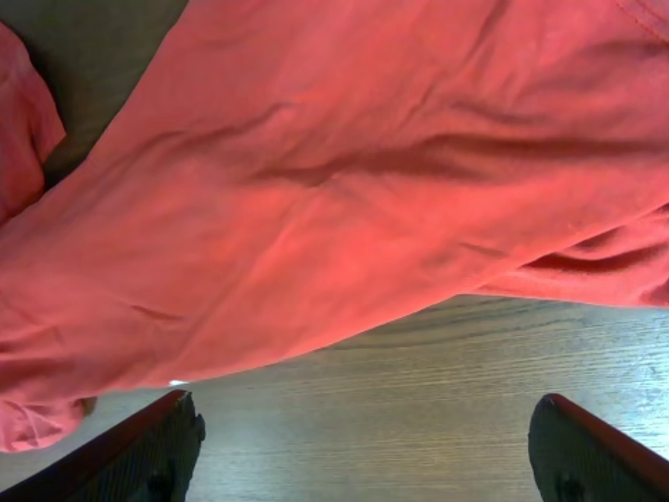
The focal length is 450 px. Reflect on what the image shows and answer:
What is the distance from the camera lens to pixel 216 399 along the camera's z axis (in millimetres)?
331

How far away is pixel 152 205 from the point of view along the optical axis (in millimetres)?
305

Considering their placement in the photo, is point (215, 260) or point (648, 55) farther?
point (215, 260)

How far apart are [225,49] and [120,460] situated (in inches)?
9.73

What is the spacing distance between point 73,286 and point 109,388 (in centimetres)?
8.1

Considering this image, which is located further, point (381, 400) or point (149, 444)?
point (381, 400)

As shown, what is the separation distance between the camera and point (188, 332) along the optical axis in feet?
1.05

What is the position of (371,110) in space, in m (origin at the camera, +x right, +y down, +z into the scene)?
(0.021, -0.077, 0.248)

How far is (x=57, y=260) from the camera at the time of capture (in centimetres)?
32.7

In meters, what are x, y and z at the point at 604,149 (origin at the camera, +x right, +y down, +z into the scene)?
(0.136, -0.051, 0.218)

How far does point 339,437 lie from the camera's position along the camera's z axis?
0.31 metres

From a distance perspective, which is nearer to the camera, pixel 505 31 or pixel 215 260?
pixel 505 31

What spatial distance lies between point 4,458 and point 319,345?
13.06 inches

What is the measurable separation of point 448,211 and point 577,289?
0.08 metres

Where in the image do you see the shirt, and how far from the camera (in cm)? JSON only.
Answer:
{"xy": [382, 181], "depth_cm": 25.5}

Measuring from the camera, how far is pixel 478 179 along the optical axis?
0.787 ft

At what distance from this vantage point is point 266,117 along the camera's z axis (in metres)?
0.27

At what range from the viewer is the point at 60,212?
1.057ft
